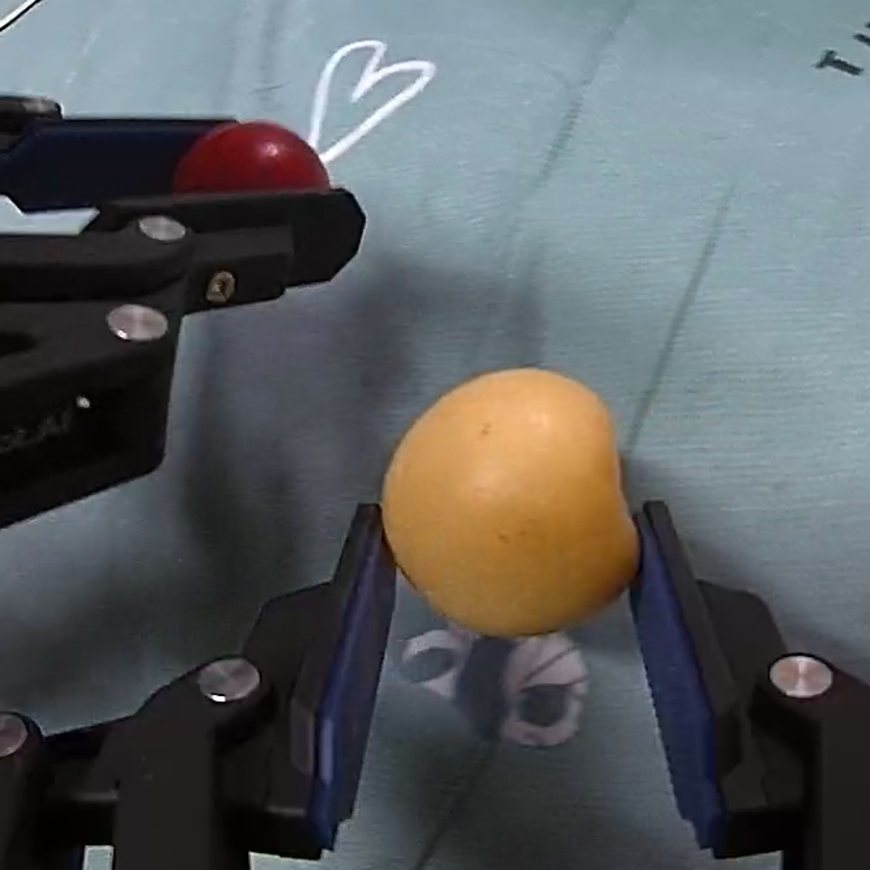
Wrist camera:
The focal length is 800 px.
Teleop here, how wide is the yellow fruit seen at (510, 523) so I can set the jaws? In cm, please.
Answer:
3.2
